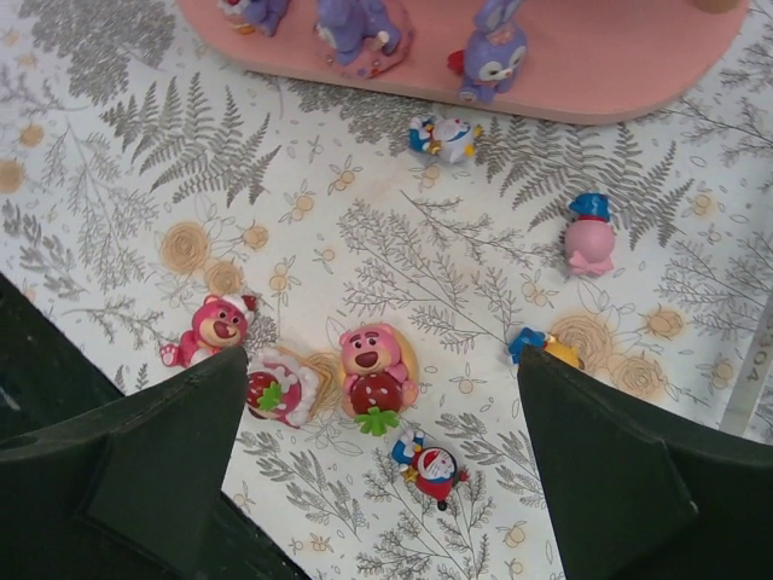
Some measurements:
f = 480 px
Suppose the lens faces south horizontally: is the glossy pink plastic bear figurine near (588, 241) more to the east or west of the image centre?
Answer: west
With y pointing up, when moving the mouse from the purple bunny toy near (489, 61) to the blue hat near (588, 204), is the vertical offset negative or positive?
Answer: negative
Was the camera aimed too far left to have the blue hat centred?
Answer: yes
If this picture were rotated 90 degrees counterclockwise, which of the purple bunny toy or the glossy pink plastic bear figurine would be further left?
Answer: the purple bunny toy
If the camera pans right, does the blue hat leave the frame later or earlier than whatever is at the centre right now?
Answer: later
